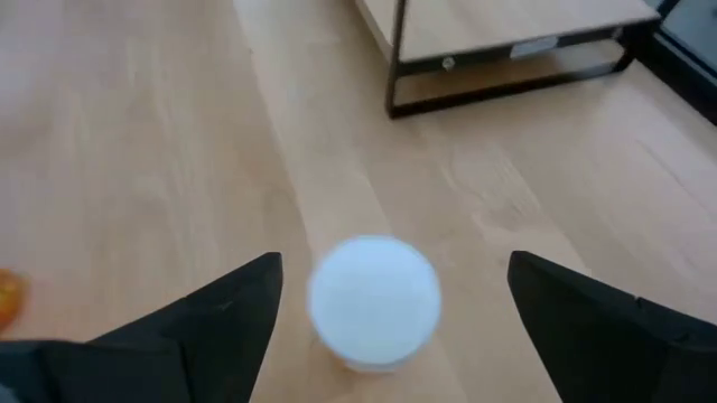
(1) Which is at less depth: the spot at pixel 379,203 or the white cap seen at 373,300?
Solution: The white cap seen at 373,300
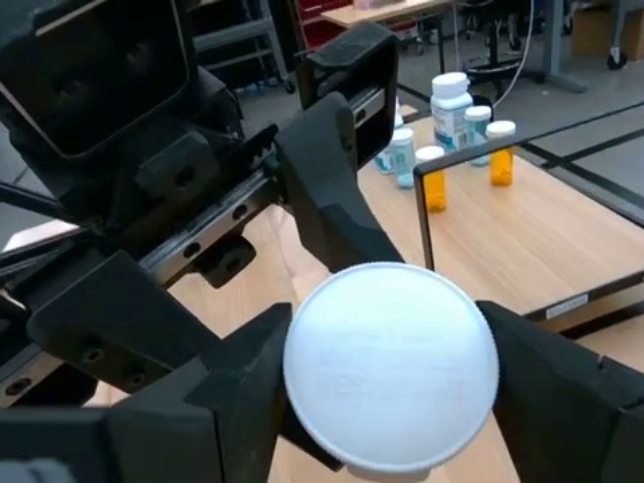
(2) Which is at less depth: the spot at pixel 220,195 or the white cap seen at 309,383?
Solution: The white cap seen at 309,383
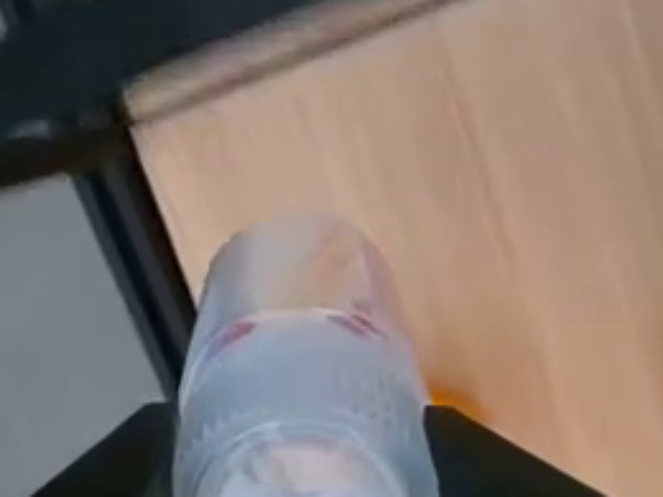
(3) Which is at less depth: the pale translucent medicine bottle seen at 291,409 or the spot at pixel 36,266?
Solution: The pale translucent medicine bottle seen at 291,409
